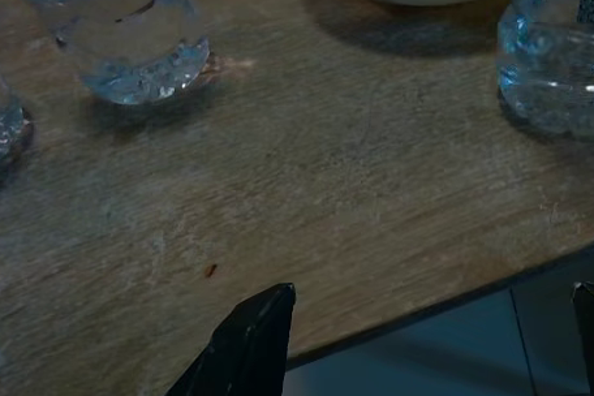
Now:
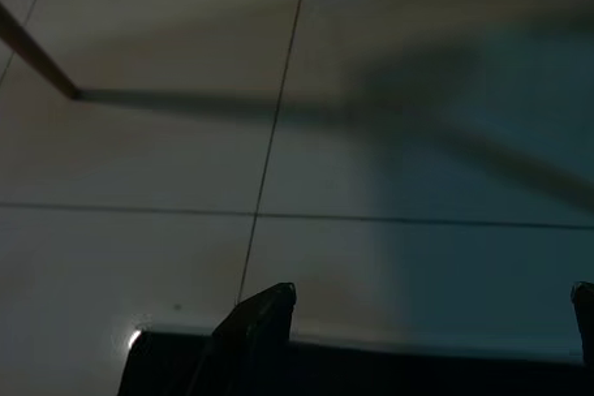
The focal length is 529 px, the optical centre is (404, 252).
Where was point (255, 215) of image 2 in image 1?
out of view
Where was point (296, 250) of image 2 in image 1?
out of view
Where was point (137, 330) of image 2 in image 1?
out of view
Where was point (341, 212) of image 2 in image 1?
out of view
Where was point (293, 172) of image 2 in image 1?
out of view
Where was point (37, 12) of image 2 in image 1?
out of view
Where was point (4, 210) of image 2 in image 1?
out of view
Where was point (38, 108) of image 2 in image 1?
out of view
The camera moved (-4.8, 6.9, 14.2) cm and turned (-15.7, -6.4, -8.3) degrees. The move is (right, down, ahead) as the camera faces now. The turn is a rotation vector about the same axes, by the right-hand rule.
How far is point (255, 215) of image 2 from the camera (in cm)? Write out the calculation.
In image 1: out of view, so can't triangulate
Estimated depth ≈ 71.3 cm
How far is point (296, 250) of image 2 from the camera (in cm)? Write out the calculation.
In image 1: out of view, so can't triangulate
Estimated depth ≈ 67.7 cm
